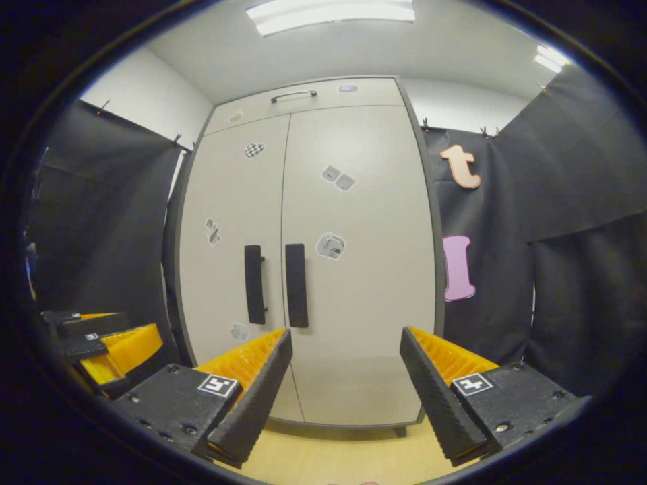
| the cabinet near (356,270) distance to camera | 33.4 cm |
| nearest to cam (the surface at (379,281)|the surface at (239,120)) | The surface at (379,281) |
| shallower of the surface at (505,292) and the surface at (240,367) | The surface at (240,367) |
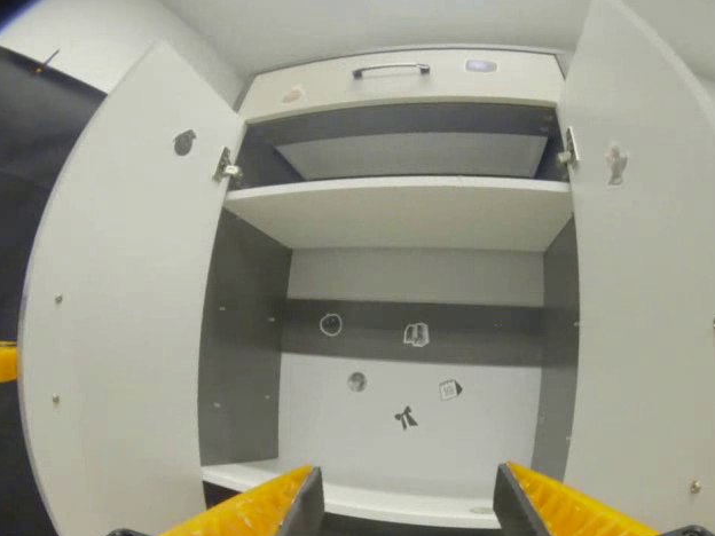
| the double-door shoe cabinet near (413,285) distance to camera | 69.9 cm |
| nearest to cam (the surface at (629,227)|the surface at (369,335)) | The surface at (629,227) |
| shallower of the surface at (635,406) and the surface at (142,158) | The surface at (635,406) |
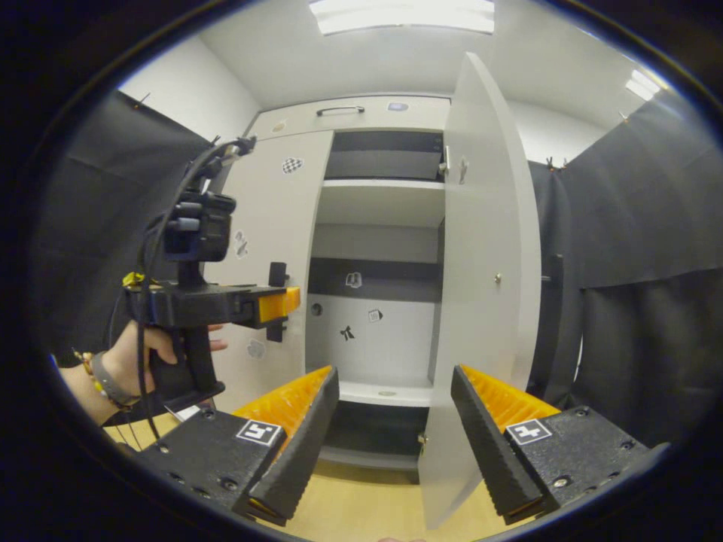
| the surface at (552,132) distance to camera | 89.2 cm |
| nearest to cam (the surface at (458,298)|the surface at (560,173)) | The surface at (458,298) |
| shallower of the surface at (335,323) and the surface at (311,211) | The surface at (311,211) |
